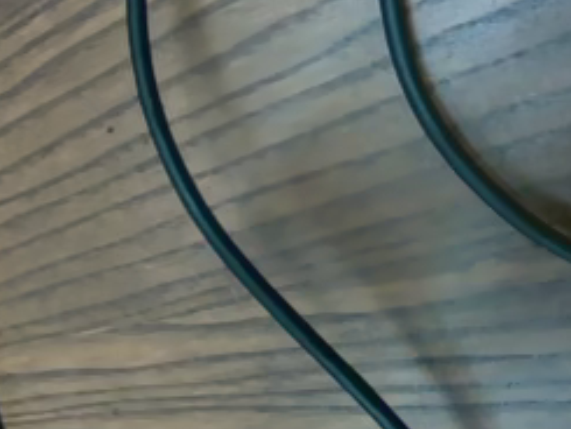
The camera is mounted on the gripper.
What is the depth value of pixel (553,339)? 7.1 inches
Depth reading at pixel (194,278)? 8.2 inches
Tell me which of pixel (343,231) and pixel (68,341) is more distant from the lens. Pixel (68,341)
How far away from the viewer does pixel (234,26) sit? 7.4 inches
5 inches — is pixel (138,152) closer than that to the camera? No
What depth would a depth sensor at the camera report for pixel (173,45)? 7.6 inches
